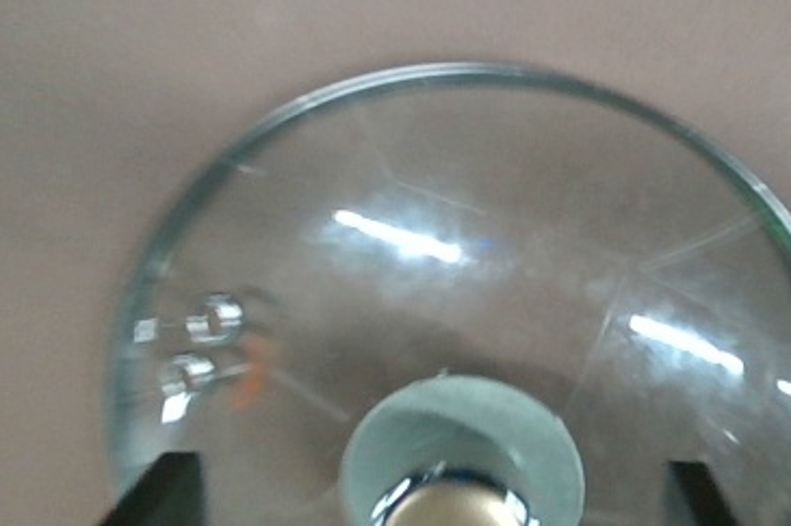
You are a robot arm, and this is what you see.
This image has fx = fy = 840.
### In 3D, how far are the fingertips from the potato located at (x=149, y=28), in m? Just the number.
No potato visible.

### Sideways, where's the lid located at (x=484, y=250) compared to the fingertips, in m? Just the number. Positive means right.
0.009

